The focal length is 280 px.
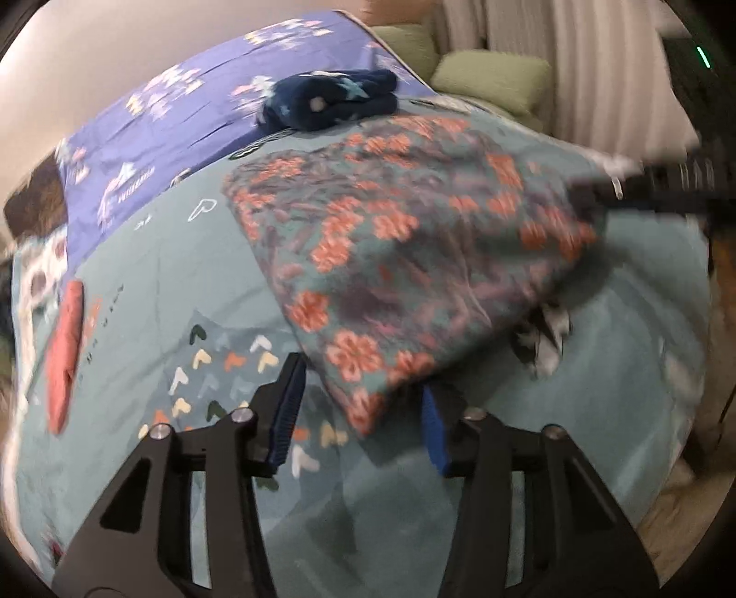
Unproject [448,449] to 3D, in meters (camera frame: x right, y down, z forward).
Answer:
(0.024, 0.042, 0.063)

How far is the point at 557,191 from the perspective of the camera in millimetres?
138

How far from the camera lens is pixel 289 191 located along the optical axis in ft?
0.63

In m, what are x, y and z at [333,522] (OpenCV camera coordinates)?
(-0.009, 0.091, 0.083)

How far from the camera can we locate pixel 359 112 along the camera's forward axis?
0.42m

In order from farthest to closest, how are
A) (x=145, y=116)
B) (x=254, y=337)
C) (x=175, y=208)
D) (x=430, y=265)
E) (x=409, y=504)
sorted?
(x=145, y=116) → (x=175, y=208) → (x=254, y=337) → (x=430, y=265) → (x=409, y=504)

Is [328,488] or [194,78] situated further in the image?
[194,78]

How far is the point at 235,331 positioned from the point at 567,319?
0.606 ft

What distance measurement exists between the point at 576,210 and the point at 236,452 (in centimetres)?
20.1

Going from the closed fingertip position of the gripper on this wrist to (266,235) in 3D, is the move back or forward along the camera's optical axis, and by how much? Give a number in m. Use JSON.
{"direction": "forward", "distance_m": 0.027}

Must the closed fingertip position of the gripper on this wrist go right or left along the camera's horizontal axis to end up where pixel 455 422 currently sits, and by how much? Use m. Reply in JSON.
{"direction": "right", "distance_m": 0.029}

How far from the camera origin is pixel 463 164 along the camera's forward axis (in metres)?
0.18

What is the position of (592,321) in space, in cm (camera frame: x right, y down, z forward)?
(13.3, 1.7, 11.7)

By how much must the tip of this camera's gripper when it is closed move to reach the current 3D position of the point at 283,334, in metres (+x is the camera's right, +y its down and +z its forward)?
(-0.039, -0.012, 0.017)

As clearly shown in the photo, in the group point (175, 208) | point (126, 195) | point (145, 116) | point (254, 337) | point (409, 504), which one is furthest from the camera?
point (145, 116)

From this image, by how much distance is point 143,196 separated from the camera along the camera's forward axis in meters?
0.61

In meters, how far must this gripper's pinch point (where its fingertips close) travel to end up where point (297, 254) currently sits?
0.06

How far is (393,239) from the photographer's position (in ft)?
0.40

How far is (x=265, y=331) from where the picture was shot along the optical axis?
150 millimetres

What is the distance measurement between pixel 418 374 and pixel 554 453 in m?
0.06

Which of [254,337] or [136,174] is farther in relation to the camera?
[136,174]

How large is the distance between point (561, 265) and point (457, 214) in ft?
0.21

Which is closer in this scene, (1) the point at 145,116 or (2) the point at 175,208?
(2) the point at 175,208

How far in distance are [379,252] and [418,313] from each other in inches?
1.22

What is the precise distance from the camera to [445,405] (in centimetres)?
8.0

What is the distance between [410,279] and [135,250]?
1.216 ft

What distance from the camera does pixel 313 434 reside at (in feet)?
0.36
